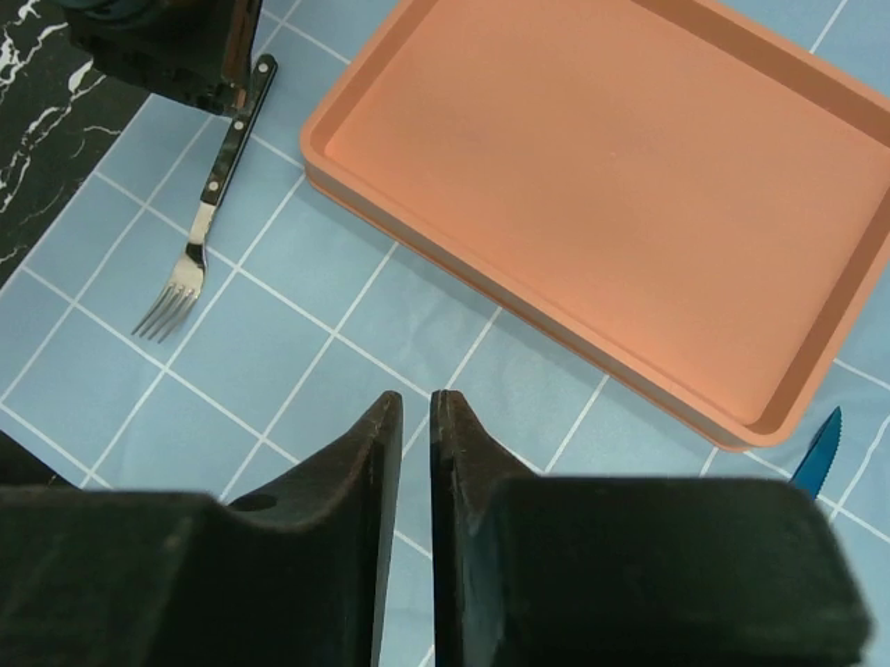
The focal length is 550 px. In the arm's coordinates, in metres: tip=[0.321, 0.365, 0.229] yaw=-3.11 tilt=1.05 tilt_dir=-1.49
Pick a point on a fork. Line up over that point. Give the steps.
Fork: pixel (181, 292)
Going straight down, the gripper lands at: (452, 419)
Error right in the image: about -0.182 m
Error up in the image: about 0.086 m
Image right, in the arm's axes = (cos(yaw), sin(yaw)) = (cos(-3.11), sin(-3.11)) = (-1.000, -0.032)
Image up, in the arm's axes = (-sin(yaw), cos(yaw)) = (0.032, -1.000)
Move = error right * image right + error up * image up = -0.182 * (-1.000, -0.032) + 0.086 * (0.032, -1.000) = (0.185, -0.080) m
Target = tip + move = (0.321, 0.365) + (0.185, -0.080) = (0.506, 0.285) m
Length of the move = sqrt(0.185^2 + (-0.080)^2) = 0.202 m
Already lined up (within 0.02 m)? 0.202 >= 0.02, so no
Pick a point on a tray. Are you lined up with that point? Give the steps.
Tray: pixel (657, 179)
Going straight down, the gripper lands at: (452, 419)
Error right in the image: about 0.135 m
Error up in the image: about 0.153 m
Image right, in the arm's axes = (cos(yaw), sin(yaw)) = (cos(-3.11), sin(-3.11)) = (-1.000, -0.032)
Image up, in the arm's axes = (-sin(yaw), cos(yaw)) = (0.032, -1.000)
Move = error right * image right + error up * image up = 0.135 * (-1.000, -0.032) + 0.153 * (0.032, -1.000) = (-0.130, -0.157) m
Target = tip + move = (0.321, 0.365) + (-0.130, -0.157) = (0.191, 0.208) m
Length of the move = sqrt((-0.130)^2 + (-0.157)^2) = 0.204 m
Lined up (within 0.02 m)? 0.204 >= 0.02, so no
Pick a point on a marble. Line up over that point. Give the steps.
Marble: pixel (66, 111)
Going straight down, the gripper lands at: (452, 419)
Error right in the image: about -0.276 m
Error up in the image: about 0.220 m
Image right, in the arm's axes = (cos(yaw), sin(yaw)) = (cos(-3.11), sin(-3.11)) = (-1.000, -0.032)
Image up, in the arm's axes = (-sin(yaw), cos(yaw)) = (0.032, -1.000)
Move = error right * image right + error up * image up = -0.276 * (-1.000, -0.032) + 0.220 * (0.032, -1.000) = (0.283, -0.211) m
Target = tip + move = (0.321, 0.365) + (0.283, -0.211) = (0.604, 0.154) m
Length of the move = sqrt(0.283^2 + (-0.211)^2) = 0.353 m
Already lined up (within 0.02 m)? 0.353 >= 0.02, so no
